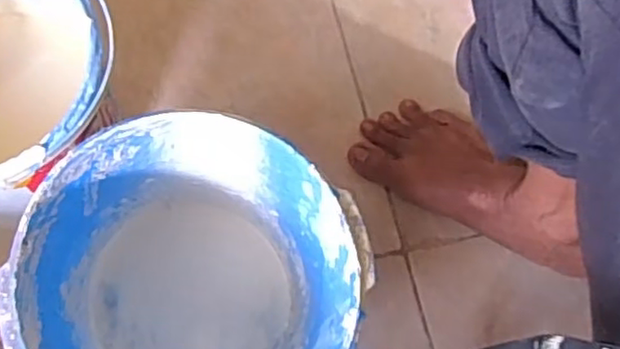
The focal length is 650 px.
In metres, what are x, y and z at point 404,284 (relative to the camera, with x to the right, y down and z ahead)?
(0.081, 0.098, 0.597)

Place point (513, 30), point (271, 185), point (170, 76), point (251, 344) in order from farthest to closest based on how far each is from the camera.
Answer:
point (170, 76), point (251, 344), point (271, 185), point (513, 30)

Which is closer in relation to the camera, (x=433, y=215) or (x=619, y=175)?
(x=619, y=175)

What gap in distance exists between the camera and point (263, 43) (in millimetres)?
639

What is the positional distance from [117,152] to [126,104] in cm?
18.7

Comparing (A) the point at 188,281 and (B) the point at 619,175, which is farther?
(A) the point at 188,281

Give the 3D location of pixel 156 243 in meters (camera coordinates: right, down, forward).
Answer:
(-0.139, 0.062, 0.571)

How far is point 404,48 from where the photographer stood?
2.165 ft

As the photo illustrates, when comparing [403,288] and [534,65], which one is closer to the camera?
[534,65]

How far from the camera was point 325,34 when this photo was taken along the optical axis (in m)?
0.652

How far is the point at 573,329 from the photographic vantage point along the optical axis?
1.968 feet

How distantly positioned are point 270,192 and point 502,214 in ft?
0.672

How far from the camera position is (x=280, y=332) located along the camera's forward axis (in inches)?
22.32

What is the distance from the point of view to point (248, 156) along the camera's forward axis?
1.497 feet

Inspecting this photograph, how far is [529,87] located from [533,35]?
0.152 feet

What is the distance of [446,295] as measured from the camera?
0.600 m

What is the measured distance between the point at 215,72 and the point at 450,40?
234 millimetres

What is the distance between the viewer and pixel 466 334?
593 millimetres

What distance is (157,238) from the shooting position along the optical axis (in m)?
0.571

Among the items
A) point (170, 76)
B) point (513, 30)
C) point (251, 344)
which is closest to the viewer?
point (513, 30)

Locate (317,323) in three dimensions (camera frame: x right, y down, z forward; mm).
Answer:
(4, 106, 469)

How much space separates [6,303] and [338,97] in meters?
0.372

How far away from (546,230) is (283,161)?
0.246 metres
